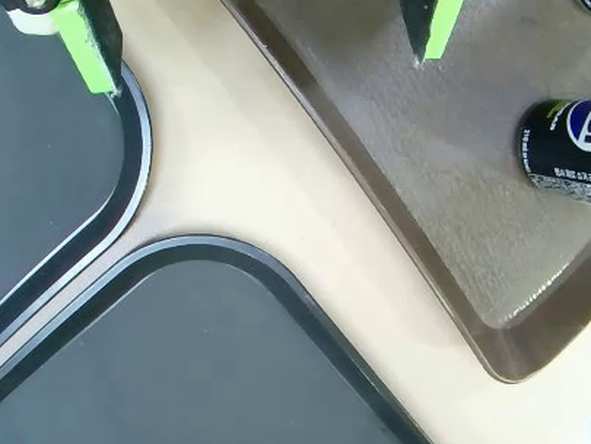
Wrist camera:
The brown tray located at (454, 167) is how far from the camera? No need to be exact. About 26 centimeters.
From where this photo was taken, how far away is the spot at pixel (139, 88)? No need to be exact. About 23 centimeters.
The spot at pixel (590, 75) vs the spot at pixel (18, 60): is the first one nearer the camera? No.
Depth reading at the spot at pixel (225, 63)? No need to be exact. About 24 centimeters.
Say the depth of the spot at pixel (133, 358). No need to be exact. About 25 centimeters.
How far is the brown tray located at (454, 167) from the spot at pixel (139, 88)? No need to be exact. About 16 centimeters.
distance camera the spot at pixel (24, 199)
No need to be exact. About 23 centimeters.
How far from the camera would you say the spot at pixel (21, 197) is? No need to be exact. About 23 centimeters.
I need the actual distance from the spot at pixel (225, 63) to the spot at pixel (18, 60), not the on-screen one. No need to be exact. About 10 centimeters.
